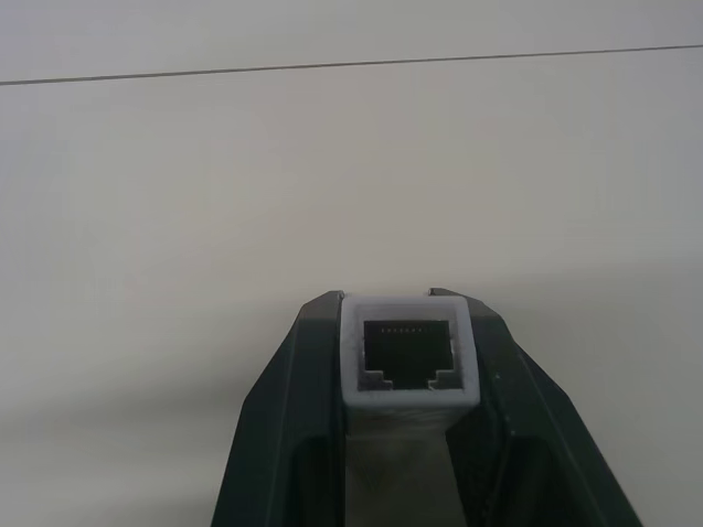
The z-distance from the camera to pixel (x=579, y=422) is 6 centimeters.
The z-distance from the camera to the white coupler @ (x=409, y=361) is 7 centimeters.
Going straight from pixel (x=579, y=422) to pixel (x=397, y=421) covers 3 centimeters.
The range from the camera to pixel (x=389, y=366) is 7 centimeters.
Judging by eye, pixel (x=283, y=374) is 7 centimeters from the camera.
Looking through the camera, pixel (x=397, y=421) is about 7 centimeters away.
